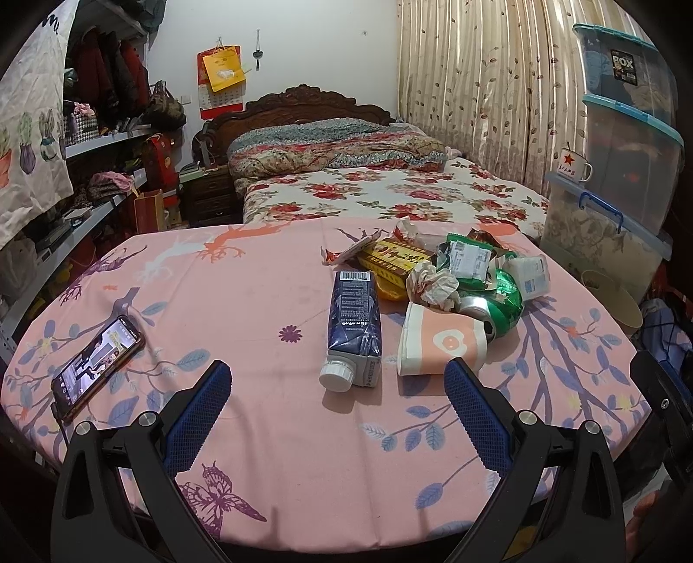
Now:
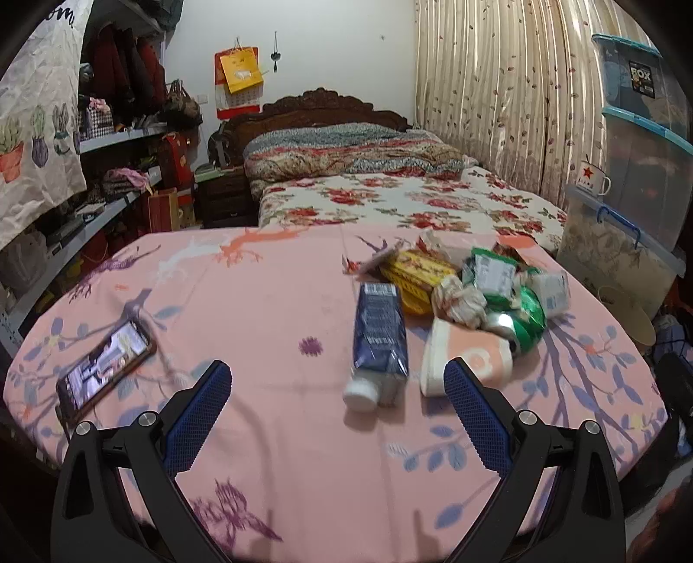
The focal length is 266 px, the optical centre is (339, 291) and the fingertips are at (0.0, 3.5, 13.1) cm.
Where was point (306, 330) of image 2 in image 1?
[285, 319]
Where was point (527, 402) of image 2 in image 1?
[506, 383]
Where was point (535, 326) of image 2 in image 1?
[511, 308]
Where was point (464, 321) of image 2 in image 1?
[438, 304]
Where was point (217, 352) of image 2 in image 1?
[202, 343]
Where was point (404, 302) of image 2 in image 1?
[380, 289]
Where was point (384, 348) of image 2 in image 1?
[357, 331]
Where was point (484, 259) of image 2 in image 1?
[458, 244]
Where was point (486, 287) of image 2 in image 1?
[460, 271]
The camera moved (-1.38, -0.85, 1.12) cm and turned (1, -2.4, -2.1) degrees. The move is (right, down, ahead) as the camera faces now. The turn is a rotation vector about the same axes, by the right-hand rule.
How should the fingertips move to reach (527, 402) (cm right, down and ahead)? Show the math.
In image 1: (506, 383)
Lens distortion: too large to triangulate
Depth ≈ 21.2 cm
Right of the camera ≈ 19.9 cm
Down from the camera ≈ 11.8 cm
Offset = (right, down, depth) - fingertips = (19.9, 11.8, 21.2) - (0.0, 3.5, 13.1) = (19.9, 8.3, 8.1) cm
Is that point where the fingertips would close? no
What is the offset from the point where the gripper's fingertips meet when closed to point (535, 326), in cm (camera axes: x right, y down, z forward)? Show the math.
In image 1: (511, 308)
Lens distortion: too large to triangulate
Depth ≈ 23.4 cm
Right of the camera ≈ 21.7 cm
Down from the camera ≈ 3.9 cm
Offset = (right, down, depth) - fingertips = (21.7, 3.9, 23.4) - (0.0, 3.5, 13.1) = (21.7, 0.4, 10.3) cm
Is that point where the fingertips would close? no
